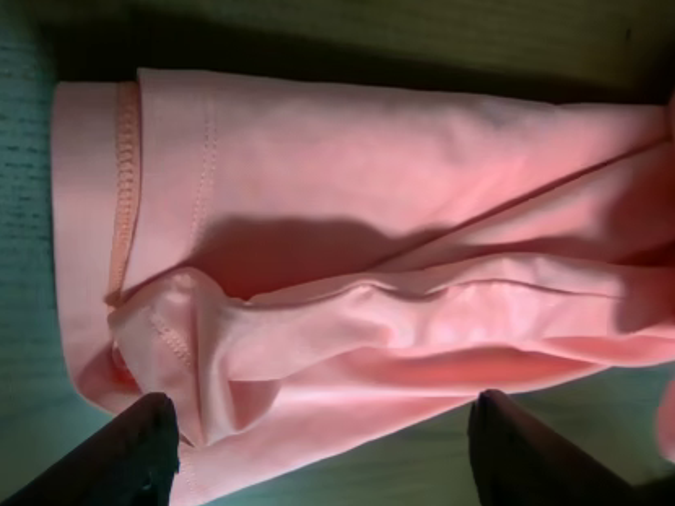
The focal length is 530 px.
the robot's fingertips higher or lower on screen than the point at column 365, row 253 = lower
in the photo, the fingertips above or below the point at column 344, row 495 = above
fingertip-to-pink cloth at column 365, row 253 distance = 92 millimetres
